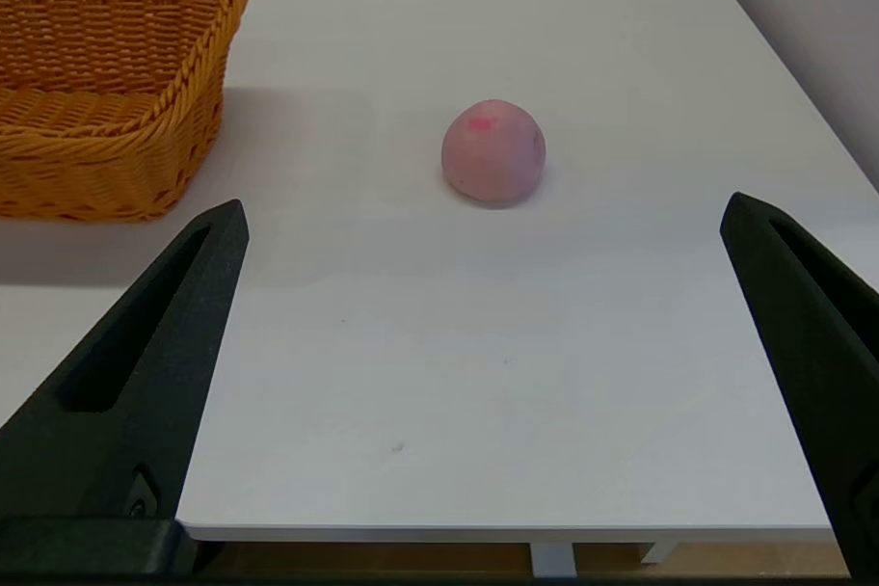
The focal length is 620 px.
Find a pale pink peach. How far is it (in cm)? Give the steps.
Location: (493, 150)
Opposite edges: (493, 99), (493, 207)
Size in pixels = 207 − 99 = 108 px
Real size ≈ 6.4 cm
Depth = focal length × real size / size in pixels = 620 × 6.4 / 108 = 36.7 cm
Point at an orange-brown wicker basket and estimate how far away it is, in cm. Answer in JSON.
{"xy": [15, 90], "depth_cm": 46.9}
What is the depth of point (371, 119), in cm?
45.0
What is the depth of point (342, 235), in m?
0.366
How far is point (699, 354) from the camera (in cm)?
30.5
